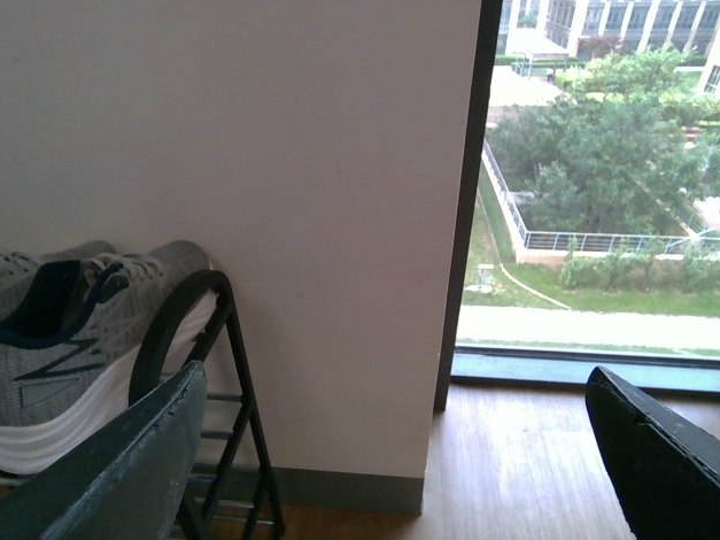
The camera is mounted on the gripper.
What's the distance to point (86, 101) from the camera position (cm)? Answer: Roughly 44.5 cm.
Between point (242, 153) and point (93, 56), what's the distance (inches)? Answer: Estimated: 6.2 in.
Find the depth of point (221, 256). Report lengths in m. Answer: Its depth is about 0.521 m.
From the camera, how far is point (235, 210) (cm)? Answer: Depth: 49.2 cm.
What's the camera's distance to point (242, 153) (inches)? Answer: Approximately 18.1 in.
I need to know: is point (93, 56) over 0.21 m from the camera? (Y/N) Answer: Y
